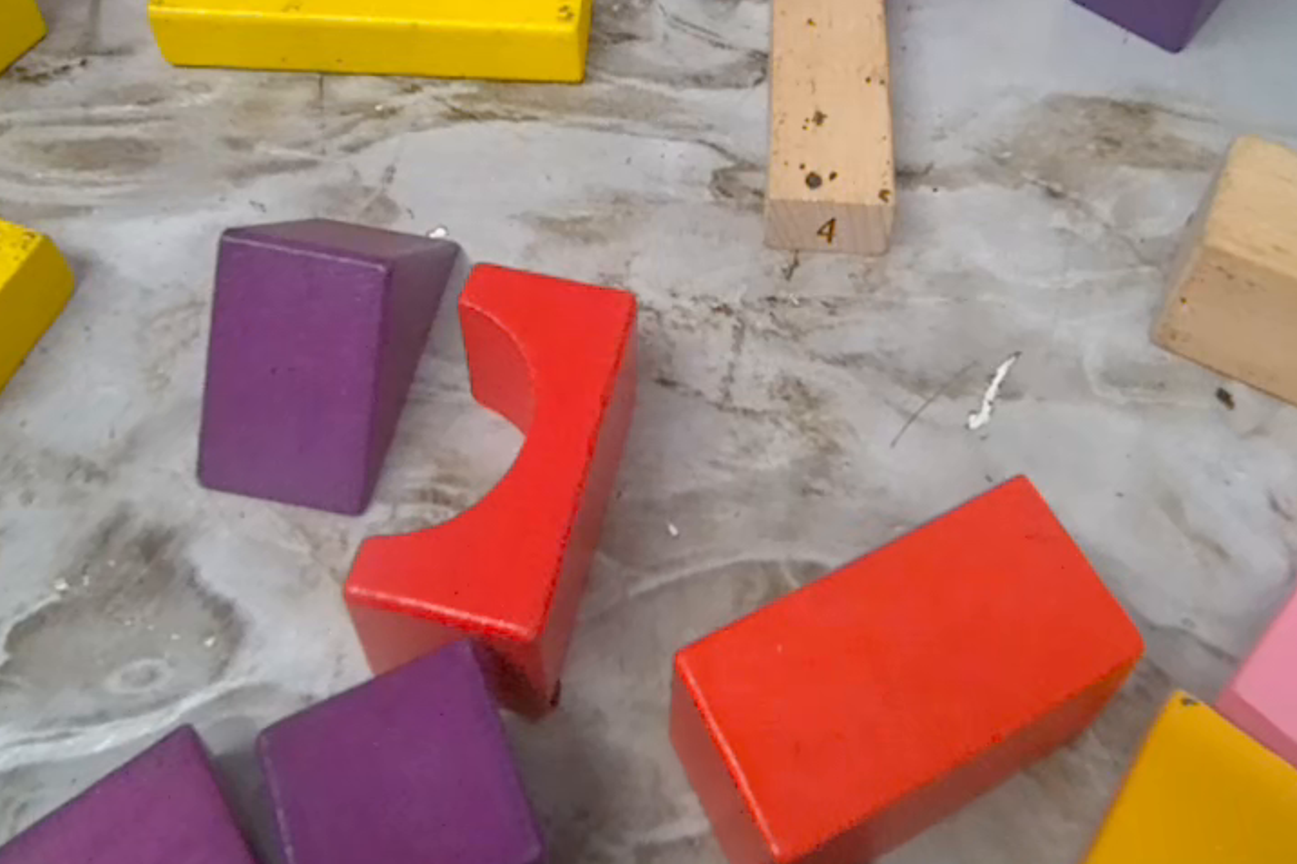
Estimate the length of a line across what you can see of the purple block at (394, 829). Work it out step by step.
Physical size ≈ 2.9 cm
Edges: (285, 862), (524, 791)
Size in the image = √((524 - 285)² + (862 - 791)²) = 249 px
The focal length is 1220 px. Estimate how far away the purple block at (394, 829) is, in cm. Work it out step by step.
Depth = focal length · physical size / size in the image = 1220 · 2.9 / 249 = 14.2 cm
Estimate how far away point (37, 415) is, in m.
0.212
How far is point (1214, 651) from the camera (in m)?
0.197
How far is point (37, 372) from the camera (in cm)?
21.7
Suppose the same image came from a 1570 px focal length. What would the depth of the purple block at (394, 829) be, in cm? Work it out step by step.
Depth = focal length · physical size / size in the image = 1570 · 2.9 / 249 = 18.3 cm
